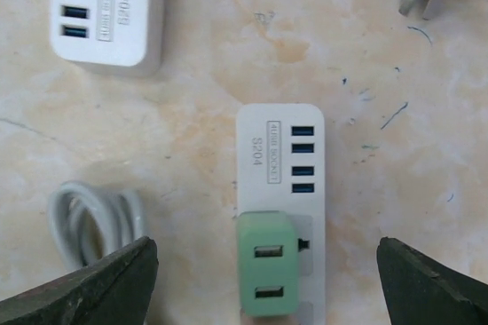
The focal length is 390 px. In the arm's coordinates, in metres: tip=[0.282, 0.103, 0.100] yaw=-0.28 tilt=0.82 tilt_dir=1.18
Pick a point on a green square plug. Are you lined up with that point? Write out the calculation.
Green square plug: at (267, 238)
Going straight down, the gripper lands at: (265, 238)
Error right in the picture ~ 0.001 m
Error up in the picture ~ 0.000 m
Picture right, in the arm's axes = (cos(yaw), sin(yaw)) = (cos(-0.28), sin(-0.28)) = (0.961, -0.276)
Picture up, in the arm's axes = (-sin(yaw), cos(yaw)) = (0.276, 0.961)
Move = error right * picture right + error up * picture up = 0.001 * (0.961, -0.276) + 0.000 * (0.276, 0.961) = (0.001, 0.000) m
Target = tip + move = (0.282, 0.103) + (0.001, 0.000) = (0.283, 0.103) m
Length of the move = sqrt(0.001**2 + 0.000**2) = 0.001 m
Lined up (within 0.02 m)? 0.001 < 0.02, so yes
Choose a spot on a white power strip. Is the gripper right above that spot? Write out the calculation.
White power strip: at (280, 128)
Going straight down, the gripper lands at: (265, 238)
Error right in the picture ~ 0.012 m
Error up in the picture ~ 0.051 m
Picture right, in the arm's axes = (cos(yaw), sin(yaw)) = (cos(-0.28), sin(-0.28)) = (0.961, -0.276)
Picture up, in the arm's axes = (-sin(yaw), cos(yaw)) = (0.276, 0.961)
Move = error right * picture right + error up * picture up = 0.012 * (0.961, -0.276) + 0.051 * (0.276, 0.961) = (0.026, 0.046) m
Target = tip + move = (0.282, 0.103) + (0.026, 0.046) = (0.308, 0.149) m
Length of the move = sqrt(0.026**2 + 0.046**2) = 0.053 m
Lined up (within 0.02 m)? 0.053 >= 0.02, so no
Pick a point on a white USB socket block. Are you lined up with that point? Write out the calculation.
White USB socket block: at (106, 8)
Going straight down, the gripper lands at: (265, 238)
Error right in the picture ~ -0.077 m
Error up in the picture ~ 0.110 m
Picture right, in the arm's axes = (cos(yaw), sin(yaw)) = (cos(-0.28), sin(-0.28)) = (0.961, -0.276)
Picture up, in the arm's axes = (-sin(yaw), cos(yaw)) = (0.276, 0.961)
Move = error right * picture right + error up * picture up = -0.077 * (0.961, -0.276) + 0.110 * (0.276, 0.961) = (-0.044, 0.127) m
Target = tip + move = (0.282, 0.103) + (-0.044, 0.127) = (0.238, 0.230) m
Length of the move = sqrt((-0.044)**2 + 0.127**2) = 0.134 m
Lined up (within 0.02 m)? 0.134 >= 0.02, so no
